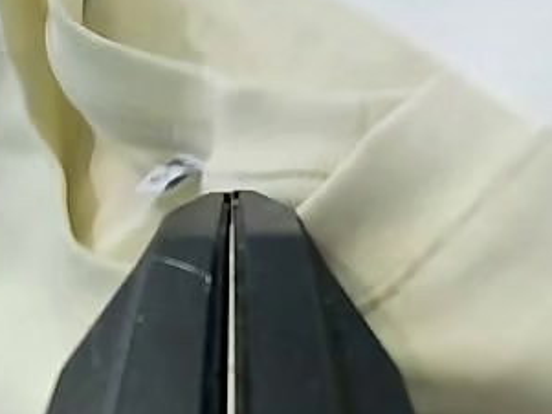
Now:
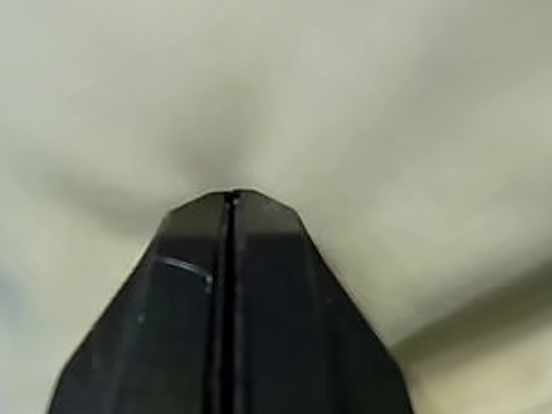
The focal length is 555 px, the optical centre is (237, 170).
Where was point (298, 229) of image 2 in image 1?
on the gripper
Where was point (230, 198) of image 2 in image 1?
on the gripper
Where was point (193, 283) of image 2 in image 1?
on the gripper
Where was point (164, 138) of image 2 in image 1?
out of view
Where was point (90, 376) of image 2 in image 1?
on the gripper
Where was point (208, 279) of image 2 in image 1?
on the gripper
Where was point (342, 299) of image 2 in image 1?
on the gripper
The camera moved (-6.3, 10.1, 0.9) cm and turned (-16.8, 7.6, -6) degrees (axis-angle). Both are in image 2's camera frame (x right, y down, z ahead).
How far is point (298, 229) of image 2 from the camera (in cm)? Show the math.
Same point in image 1: it moves with the camera, so can't triangulate
Estimated depth ≈ 7.4 cm
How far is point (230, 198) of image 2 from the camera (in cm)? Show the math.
Same point in image 1: it moves with the camera, so can't triangulate
Estimated depth ≈ 8.5 cm
